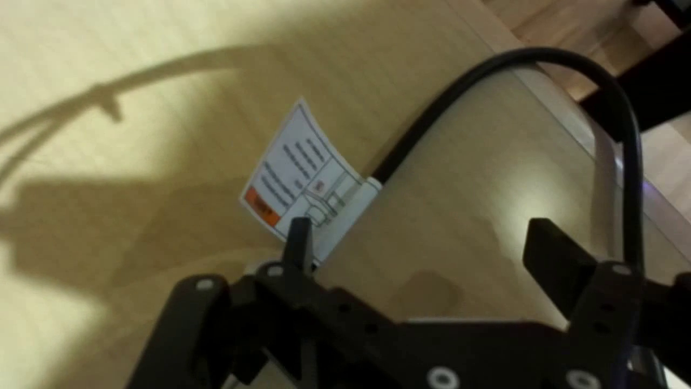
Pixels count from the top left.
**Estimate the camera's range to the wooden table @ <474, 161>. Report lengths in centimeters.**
19.4

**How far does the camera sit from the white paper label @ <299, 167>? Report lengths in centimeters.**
17.3

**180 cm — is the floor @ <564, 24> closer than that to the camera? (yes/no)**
yes

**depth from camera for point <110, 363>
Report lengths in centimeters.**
16.0

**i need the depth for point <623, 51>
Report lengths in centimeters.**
113.3

